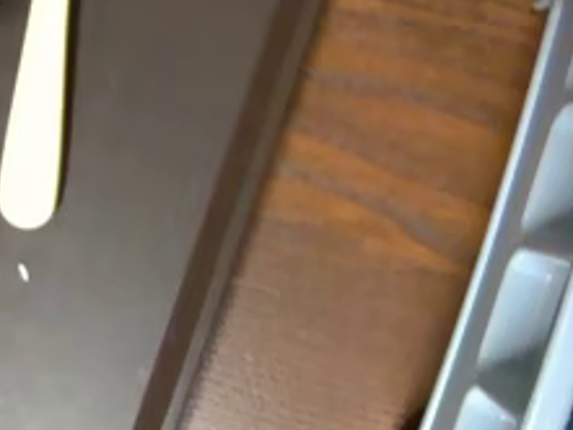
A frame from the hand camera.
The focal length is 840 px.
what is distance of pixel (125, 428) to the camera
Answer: 30.9 cm
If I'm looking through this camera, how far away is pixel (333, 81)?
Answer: 30.8 cm
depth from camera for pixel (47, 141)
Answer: 29.7 cm
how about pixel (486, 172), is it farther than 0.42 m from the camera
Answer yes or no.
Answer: No
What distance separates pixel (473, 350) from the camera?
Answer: 26.1 cm
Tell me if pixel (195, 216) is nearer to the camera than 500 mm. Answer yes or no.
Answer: Yes
